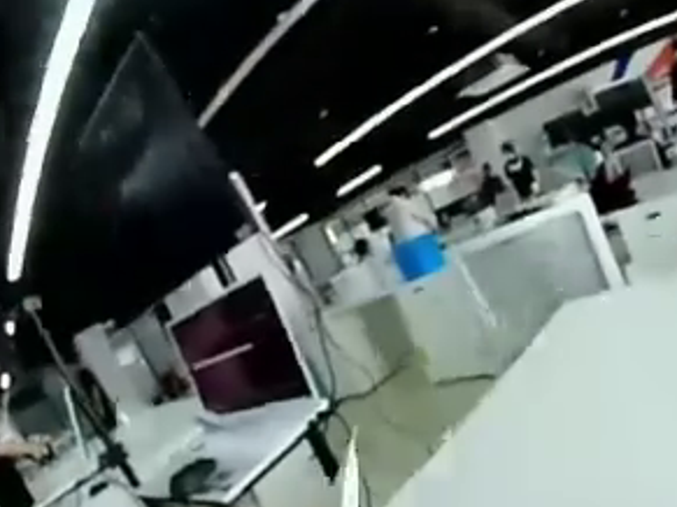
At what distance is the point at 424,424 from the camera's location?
2710 millimetres

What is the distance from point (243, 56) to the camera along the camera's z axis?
335.7 centimetres

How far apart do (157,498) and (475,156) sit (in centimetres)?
545.1

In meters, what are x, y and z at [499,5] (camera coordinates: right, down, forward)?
(1.517, -2.368, 3.988)

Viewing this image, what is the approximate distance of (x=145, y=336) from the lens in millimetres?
4904

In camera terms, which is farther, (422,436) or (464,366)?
(464,366)

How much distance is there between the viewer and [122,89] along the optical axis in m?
0.707

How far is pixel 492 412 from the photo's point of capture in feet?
2.499

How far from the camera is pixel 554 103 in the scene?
16.258ft

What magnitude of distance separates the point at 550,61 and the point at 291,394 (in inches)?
218.71

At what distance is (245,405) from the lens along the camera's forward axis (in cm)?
88.2

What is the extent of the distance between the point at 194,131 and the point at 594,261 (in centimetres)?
102.6

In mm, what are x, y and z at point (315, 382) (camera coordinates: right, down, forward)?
(-36, 209, 777)

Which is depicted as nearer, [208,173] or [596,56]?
[208,173]

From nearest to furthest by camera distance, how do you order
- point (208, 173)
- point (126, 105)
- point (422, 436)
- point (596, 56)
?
point (208, 173), point (126, 105), point (422, 436), point (596, 56)

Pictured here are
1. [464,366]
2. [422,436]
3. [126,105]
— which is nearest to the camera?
[126,105]

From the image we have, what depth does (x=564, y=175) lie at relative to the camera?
195.65 inches

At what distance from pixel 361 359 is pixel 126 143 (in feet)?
10.933

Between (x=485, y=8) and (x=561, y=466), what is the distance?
174.33 inches

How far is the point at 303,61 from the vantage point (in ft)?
12.702

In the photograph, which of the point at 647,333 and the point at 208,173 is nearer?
the point at 208,173

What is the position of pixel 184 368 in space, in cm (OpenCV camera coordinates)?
(-32.7, 24.1, 99.3)

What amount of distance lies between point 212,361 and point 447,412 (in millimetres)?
2145
